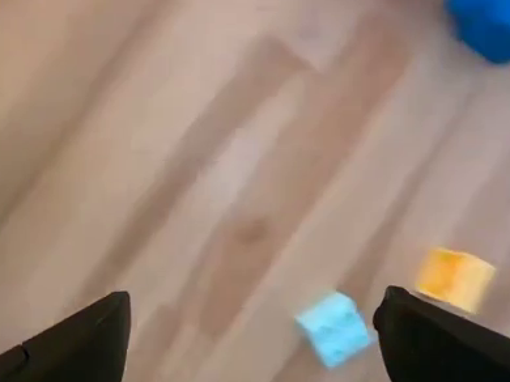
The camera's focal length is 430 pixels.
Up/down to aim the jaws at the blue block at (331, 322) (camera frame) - down
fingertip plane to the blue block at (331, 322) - 117 mm
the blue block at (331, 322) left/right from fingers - right 58 mm
